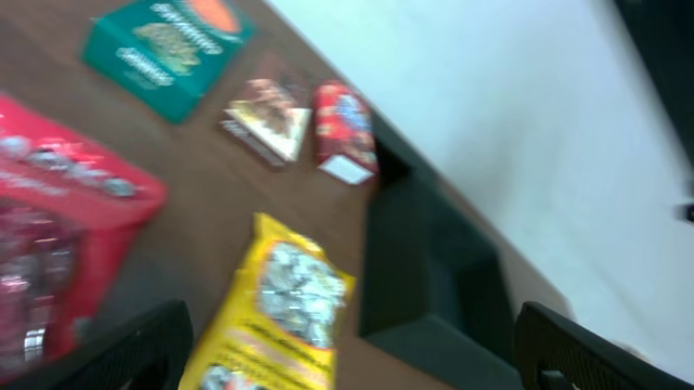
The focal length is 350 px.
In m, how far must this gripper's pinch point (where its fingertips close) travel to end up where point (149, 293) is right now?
0.162

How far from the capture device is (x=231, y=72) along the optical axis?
357 mm

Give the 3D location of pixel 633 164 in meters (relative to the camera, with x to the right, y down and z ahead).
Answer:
(0.583, -0.064, 0.715)

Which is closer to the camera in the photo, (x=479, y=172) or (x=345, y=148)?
(x=345, y=148)

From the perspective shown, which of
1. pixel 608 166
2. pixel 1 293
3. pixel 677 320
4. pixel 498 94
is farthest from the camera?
pixel 677 320

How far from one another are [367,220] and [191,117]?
21.0cm

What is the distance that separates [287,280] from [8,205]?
158 millimetres

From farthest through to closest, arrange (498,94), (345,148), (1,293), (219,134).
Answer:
(498,94) > (345,148) > (219,134) > (1,293)

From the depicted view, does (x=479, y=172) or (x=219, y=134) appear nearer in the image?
(x=219, y=134)

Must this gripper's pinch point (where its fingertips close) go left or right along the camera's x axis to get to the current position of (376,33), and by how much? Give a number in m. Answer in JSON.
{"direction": "right", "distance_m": 0.045}

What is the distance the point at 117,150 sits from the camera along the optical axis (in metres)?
0.230

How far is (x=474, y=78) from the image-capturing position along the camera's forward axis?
62.0cm

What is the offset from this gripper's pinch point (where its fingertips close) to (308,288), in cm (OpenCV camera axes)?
(-3.0, 3.7, 17.0)

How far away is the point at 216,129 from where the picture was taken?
30.5 centimetres

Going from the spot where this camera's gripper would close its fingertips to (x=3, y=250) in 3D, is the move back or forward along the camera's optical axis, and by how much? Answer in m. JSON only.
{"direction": "forward", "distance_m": 0.046}

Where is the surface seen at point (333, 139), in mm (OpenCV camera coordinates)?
(-17, -60, 374)

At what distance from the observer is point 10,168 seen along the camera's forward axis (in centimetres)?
15.5

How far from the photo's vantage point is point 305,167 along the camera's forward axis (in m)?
0.373

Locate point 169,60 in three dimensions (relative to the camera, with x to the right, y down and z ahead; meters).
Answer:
(-0.131, -0.098, 0.254)

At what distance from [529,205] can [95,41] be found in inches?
32.29

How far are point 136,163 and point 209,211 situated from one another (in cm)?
5.8

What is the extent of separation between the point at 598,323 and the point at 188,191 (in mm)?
1304

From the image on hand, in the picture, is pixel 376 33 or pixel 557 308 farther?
pixel 557 308

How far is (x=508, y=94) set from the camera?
63.6 cm

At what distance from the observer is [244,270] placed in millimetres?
243

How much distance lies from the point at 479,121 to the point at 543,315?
64.7 cm

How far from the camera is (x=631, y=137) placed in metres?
0.678
